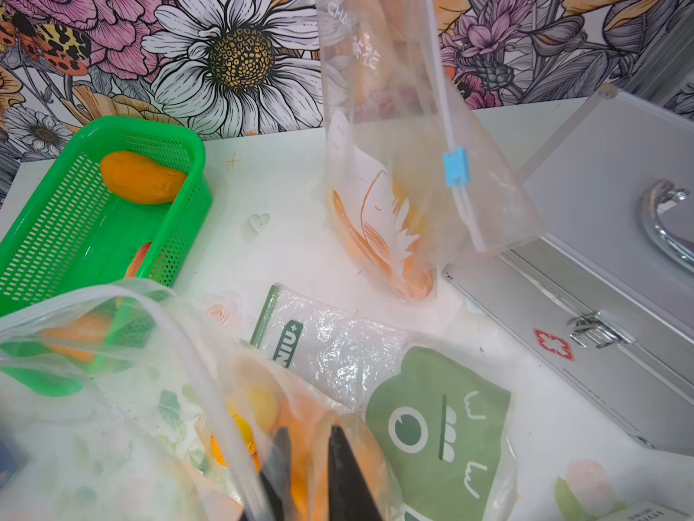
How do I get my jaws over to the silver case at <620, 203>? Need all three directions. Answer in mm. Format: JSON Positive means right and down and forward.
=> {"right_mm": 233, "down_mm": -34, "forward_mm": 157}
